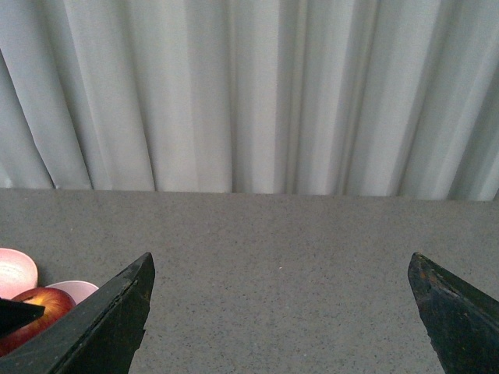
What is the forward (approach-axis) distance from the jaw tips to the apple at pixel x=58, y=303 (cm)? About 14.9 cm
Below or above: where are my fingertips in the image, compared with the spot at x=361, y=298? Above
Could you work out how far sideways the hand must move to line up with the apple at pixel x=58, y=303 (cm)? Left by 21.5 cm
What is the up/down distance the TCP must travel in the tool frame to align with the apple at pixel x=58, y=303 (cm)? Down by 20.1 cm
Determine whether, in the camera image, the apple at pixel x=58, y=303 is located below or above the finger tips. Below
